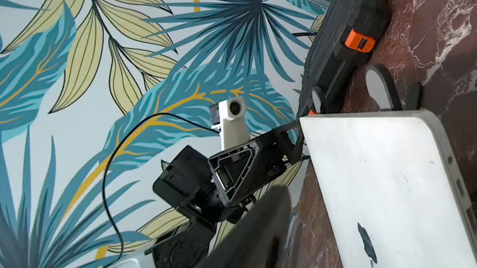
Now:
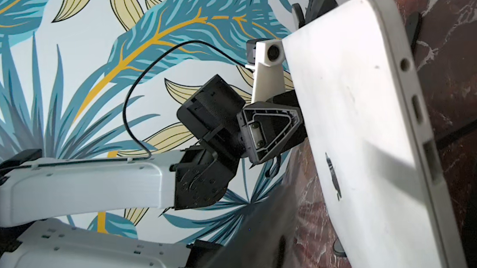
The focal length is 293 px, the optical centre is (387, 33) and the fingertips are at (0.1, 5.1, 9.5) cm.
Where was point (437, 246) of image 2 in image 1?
out of view
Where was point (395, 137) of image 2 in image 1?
[446, 207]
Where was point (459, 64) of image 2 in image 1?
[461, 129]
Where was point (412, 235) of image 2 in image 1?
out of view
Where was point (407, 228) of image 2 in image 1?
out of view
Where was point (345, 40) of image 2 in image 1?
[399, 141]
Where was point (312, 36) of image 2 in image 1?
[357, 129]
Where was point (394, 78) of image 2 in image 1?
[445, 170]
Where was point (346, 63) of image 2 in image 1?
[399, 155]
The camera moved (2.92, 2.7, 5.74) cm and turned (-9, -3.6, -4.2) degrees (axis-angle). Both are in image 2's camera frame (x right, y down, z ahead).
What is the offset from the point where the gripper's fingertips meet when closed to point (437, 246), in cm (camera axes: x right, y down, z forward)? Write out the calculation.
Same point in image 1: out of view, so can't triangulate
Depth by eye ≈ 8.2 cm
Right of the camera ≈ 1.4 cm
Down from the camera ≈ 5.6 cm
Offset = (right, down, depth) − fingertips = (1.4, 5.6, 8.2) − (0.1, 5.1, 9.5) = (1.3, 0.5, -1.3) cm
Between the fingers? yes
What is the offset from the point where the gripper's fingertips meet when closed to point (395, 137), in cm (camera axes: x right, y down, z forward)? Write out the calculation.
Same point in image 1: (446, 207)
Lens distortion: small
With the camera's turn undone = (446, 207) rotated by (9, 3.6, 4.2) degrees = (450, 156)
Parallax in x = 450 − 395 = 55 px
Pixels from centre = 450 − 387 = 63 px
Depth = (focal length × move right − pixels from centre × move ahead) ÷ parallax = (293 × 2.92 − 63 × 5.74) ÷ 55 = (855.56 − 361.62) ÷ 55 = 493.94 ÷ 55 = 9.0 cm
Right of the camera ≈ 0.2 cm
Down from the camera ≈ 3.0 cm
Offset = (right, down, depth) − fingertips = (0.2, 3.0, 9.0) − (0.1, 5.1, 9.5) = (0.1, -2.1, -0.5) cm
Between the fingers? no
